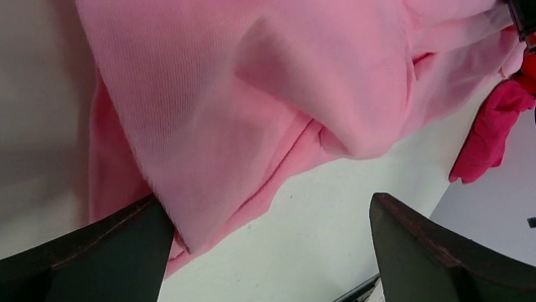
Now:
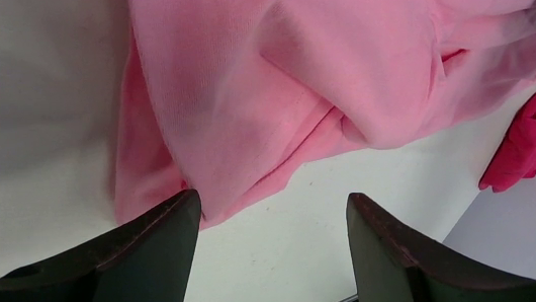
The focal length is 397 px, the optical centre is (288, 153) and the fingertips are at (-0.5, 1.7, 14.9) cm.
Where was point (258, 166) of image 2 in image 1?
[241, 189]
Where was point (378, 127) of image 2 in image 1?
[360, 137]
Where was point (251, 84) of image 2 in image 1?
[229, 105]
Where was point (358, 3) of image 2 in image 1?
[334, 17]
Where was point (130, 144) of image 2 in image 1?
[104, 180]
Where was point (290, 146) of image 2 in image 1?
[272, 164]
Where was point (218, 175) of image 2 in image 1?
[201, 203]
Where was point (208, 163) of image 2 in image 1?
[190, 192]
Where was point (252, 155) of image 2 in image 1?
[235, 179]
